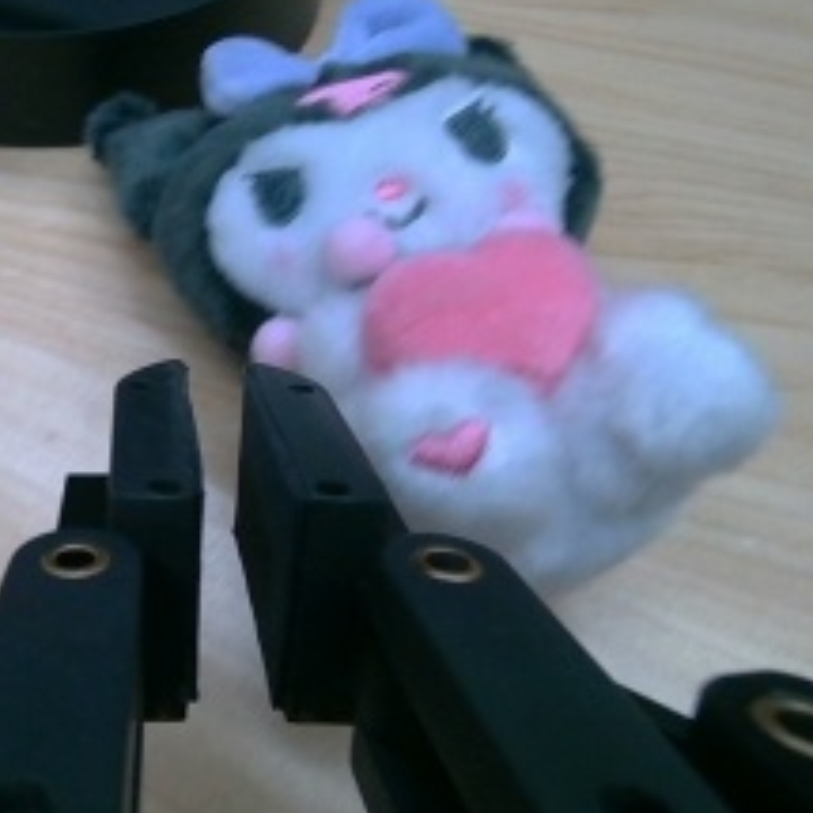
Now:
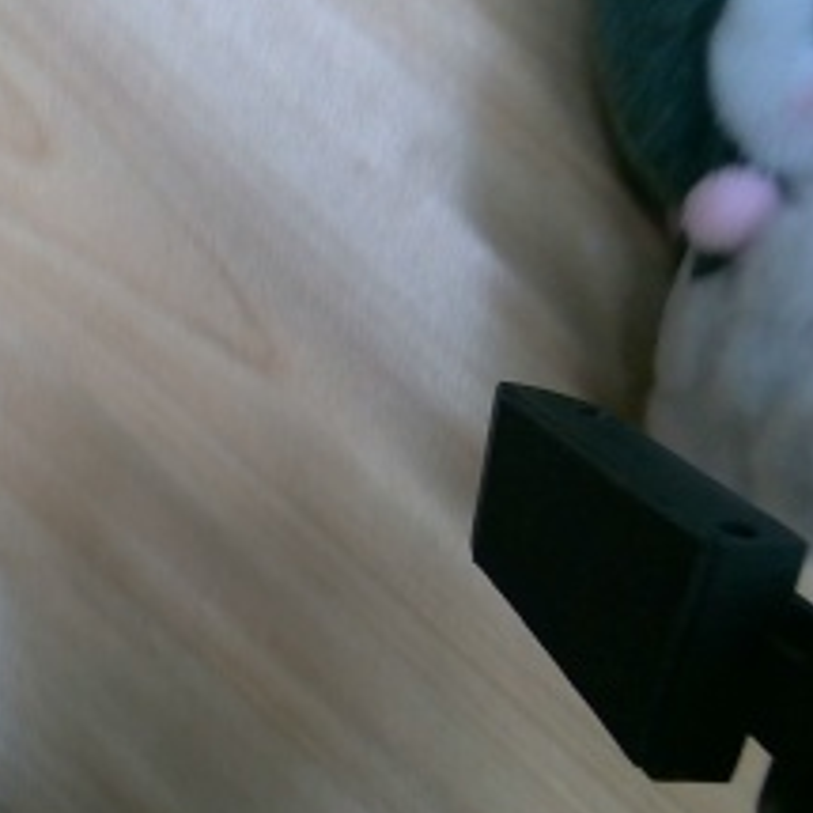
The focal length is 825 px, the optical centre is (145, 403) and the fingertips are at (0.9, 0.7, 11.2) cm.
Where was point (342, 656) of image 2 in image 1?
out of view
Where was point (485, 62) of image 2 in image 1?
[132, 344]
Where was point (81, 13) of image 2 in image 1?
out of view
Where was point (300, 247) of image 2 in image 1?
[8, 503]
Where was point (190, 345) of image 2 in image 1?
out of view
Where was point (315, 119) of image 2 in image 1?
[7, 411]
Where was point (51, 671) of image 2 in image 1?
out of view
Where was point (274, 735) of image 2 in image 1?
out of view
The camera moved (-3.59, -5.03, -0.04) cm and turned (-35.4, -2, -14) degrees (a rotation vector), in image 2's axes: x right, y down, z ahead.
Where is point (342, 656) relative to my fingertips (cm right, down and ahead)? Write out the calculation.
In image 1: out of view, so can't triangulate
Estimated depth: about 12.8 cm
Right of the camera = (x - centre x) * depth / focal length = (342 - 145) * 12.8 / 825 = 3.1 cm
Down from the camera = (y - centre y) * depth / focal length = (656 - 403) * 12.8 / 825 = 3.9 cm
Offset = (right, down, depth) - fingertips = (3.1, 3.9, 12.8) - (0.9, 0.7, 11.2) = (2.2, 3.2, 1.6) cm
If I closed now, would that point be between the fingertips? no
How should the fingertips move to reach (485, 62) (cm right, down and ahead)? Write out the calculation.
In image 1: (132, 344)
Lens distortion: small
With the camera's turn undone = (132, 344) rotated by (35.4, 2, 14) degrees = (257, -268)
Shift in y = -268 - 62 = -330 px
Pixels from centre = -268 - 403 = -671 px
Depth = (focal length * move down - pixels from centre * move ahead) / shift = (825 * (-5.03) - (-671) * (-0.04)) / (-330) = (-4149.75 - 26.84) / (-330) = -4176.59 / (-330) = 12.7 cm
Right of the camera = (x - centre x) * depth / focal length = (485 - 145) * 12.7 / 825 = 5.2 cm
Down from the camera = (y - centre y) * depth / focal length = (62 - 403) * 12.7 / 825 = -5.2 cm
Offset = (right, down, depth) - fingertips = (5.2, -5.2, 12.7) - (0.9, 0.7, 11.2) = (4.3, -5.9, 1.5) cm
If I closed now, would that point be between the fingertips? no
